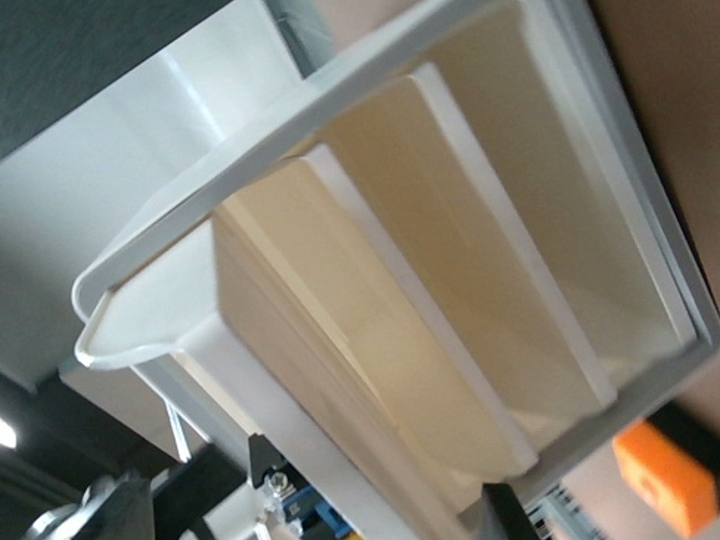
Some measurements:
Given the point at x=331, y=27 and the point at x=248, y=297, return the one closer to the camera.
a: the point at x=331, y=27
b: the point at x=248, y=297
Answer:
b
